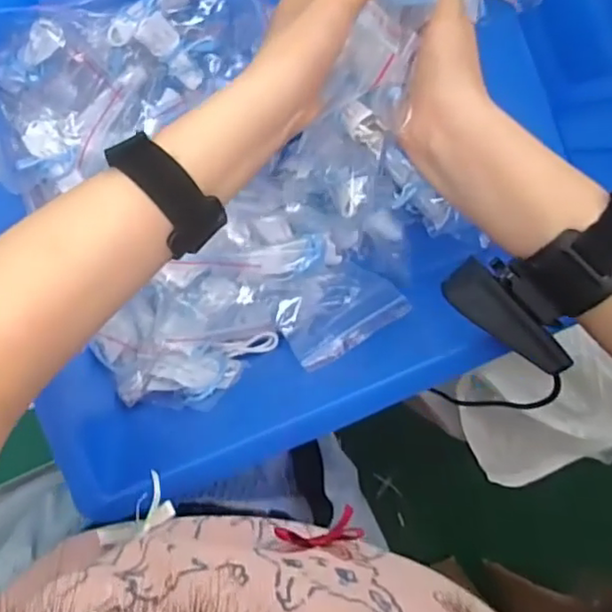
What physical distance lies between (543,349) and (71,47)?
0.366 m

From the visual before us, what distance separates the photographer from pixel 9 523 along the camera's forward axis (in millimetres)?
479

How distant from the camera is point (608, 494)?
4.038 ft

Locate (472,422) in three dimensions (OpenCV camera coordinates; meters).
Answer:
(0.247, 0.166, 1.040)

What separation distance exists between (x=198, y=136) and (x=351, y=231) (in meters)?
0.251

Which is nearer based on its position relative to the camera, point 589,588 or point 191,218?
point 191,218

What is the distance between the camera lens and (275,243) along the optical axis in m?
0.492

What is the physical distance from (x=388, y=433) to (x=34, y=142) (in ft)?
3.896

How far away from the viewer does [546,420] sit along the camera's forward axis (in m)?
0.999

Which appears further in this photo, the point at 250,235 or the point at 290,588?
the point at 250,235

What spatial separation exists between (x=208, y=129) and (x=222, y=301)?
231mm

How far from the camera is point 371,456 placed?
4.833 ft

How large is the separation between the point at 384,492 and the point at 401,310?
110.1cm

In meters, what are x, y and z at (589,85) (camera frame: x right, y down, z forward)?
(0.220, -0.176, 0.491)

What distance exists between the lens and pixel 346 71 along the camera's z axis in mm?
341

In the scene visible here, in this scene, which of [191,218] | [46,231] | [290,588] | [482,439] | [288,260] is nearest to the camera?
[290,588]

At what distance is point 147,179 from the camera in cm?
28.3

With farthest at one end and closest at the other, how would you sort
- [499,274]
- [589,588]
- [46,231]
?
[589,588] → [499,274] → [46,231]

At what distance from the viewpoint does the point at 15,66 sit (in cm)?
40.0

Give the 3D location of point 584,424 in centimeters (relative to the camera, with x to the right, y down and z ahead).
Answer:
(38.2, 15.2, 97.3)

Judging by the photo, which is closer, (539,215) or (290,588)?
(290,588)

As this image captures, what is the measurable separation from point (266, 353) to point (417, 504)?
3.562 ft

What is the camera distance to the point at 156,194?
0.938 feet
